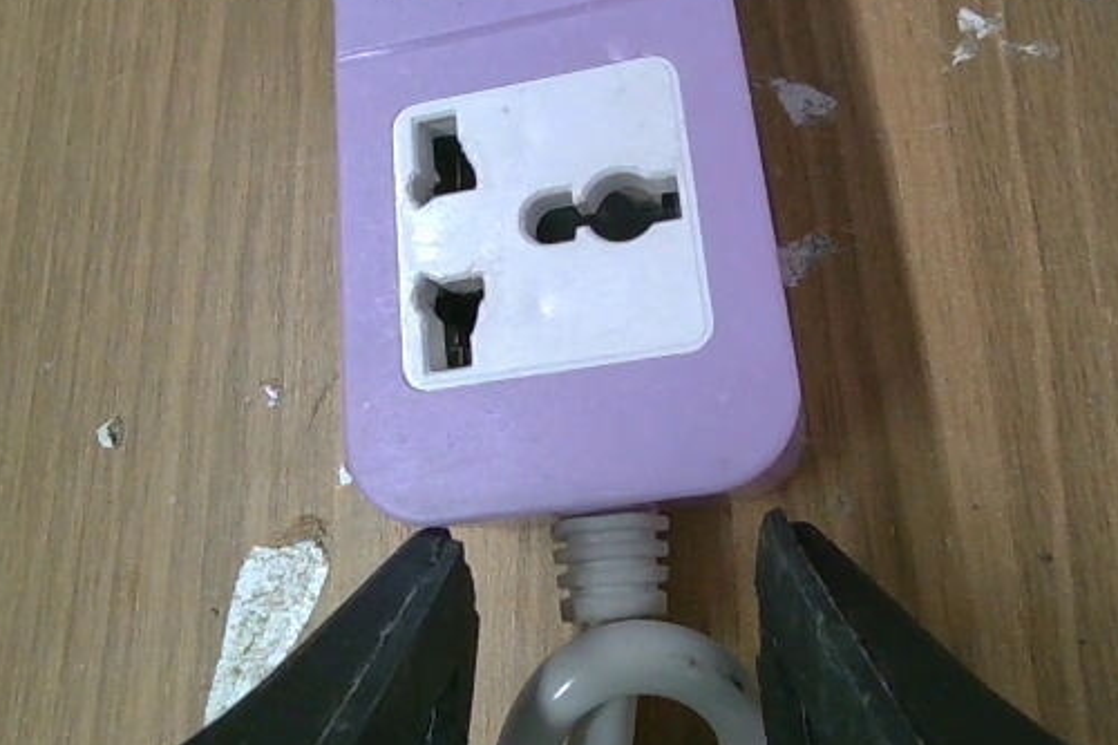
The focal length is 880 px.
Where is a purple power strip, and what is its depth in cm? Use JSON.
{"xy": [700, 421], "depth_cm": 8.5}
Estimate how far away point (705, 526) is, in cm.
11.3
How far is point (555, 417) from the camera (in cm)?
8.8
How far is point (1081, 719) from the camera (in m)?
0.099
